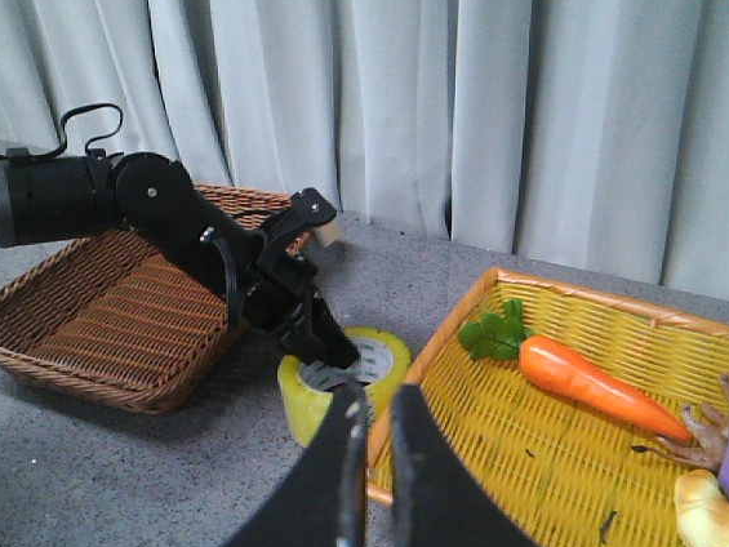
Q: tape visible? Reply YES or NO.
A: YES.
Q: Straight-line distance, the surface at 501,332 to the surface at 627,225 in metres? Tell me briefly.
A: Around 0.222 m, point to point.
